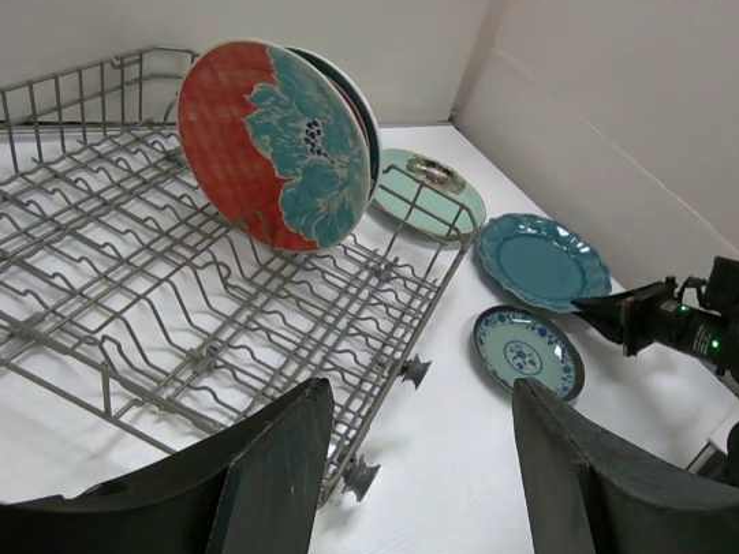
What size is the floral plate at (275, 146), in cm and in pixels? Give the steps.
Actual span ≈ 21.0 cm
Edges: (194, 65), (354, 225)
Apparent span = √((354 - 194)² + (225 - 65)²) = 226 px
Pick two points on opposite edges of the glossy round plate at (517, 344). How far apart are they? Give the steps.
Actual span ≈ 14.8 cm
Edges: (474, 328), (582, 381)
Apparent span = √((582 - 474)² + (381 - 328)²) = 120 px
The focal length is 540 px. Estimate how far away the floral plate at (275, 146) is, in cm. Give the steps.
Depth = focal length × actual span / apparent span = 540 × 21.0 / 226 = 50.2 cm
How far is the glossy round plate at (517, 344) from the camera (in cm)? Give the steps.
Depth = focal length × actual span / apparent span = 540 × 14.8 / 120 = 66.6 cm
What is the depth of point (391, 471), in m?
0.484
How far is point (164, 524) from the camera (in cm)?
6.2
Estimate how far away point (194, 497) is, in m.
0.070
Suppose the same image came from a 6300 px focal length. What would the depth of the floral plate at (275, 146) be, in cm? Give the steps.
Depth = focal length × actual span / apparent span = 6300 × 21.0 / 226 = 585.4 cm
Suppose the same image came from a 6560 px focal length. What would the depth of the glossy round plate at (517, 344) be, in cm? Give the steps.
Depth = focal length × actual span / apparent span = 6560 × 14.8 / 120 = 809.1 cm
